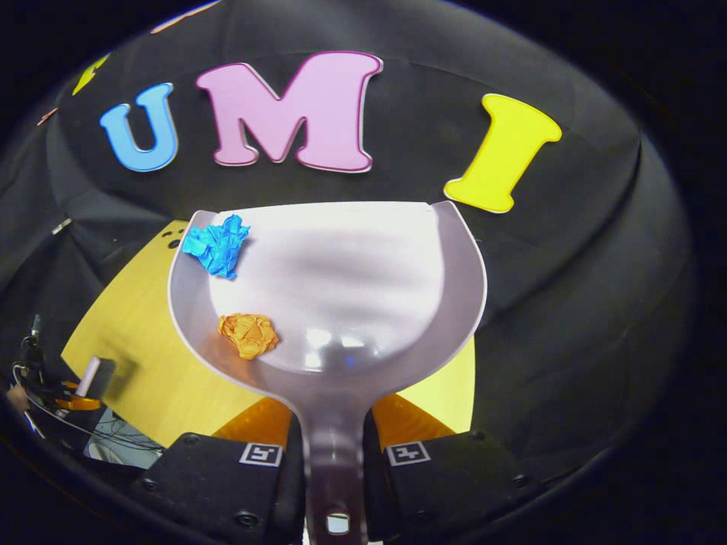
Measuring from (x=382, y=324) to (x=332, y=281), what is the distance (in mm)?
47

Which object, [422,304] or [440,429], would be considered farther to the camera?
[422,304]

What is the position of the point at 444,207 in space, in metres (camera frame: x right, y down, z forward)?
(0.064, -0.056, 0.173)

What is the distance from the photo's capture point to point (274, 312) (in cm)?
14.9

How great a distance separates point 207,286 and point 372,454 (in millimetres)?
157

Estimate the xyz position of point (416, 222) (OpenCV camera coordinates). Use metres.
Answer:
(0.041, -0.043, 0.175)

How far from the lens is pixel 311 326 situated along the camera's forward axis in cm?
14.7

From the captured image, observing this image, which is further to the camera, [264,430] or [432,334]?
[432,334]

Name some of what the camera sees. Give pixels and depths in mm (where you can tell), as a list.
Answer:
- crumpled blue scrap [217, 245]
- dustpan [360, 280]: 162 mm
- crumpled orange scrap [249, 335]: 135 mm

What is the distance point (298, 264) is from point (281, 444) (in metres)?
0.130

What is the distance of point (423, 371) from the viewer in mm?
111

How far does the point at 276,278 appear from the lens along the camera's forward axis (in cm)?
16.0

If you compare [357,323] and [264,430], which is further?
[357,323]

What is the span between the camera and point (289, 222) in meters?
0.172

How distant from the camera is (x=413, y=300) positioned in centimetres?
15.6

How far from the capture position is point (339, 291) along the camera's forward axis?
0.523ft

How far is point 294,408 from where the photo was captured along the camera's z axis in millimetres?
91

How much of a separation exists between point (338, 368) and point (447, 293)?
8.8 cm
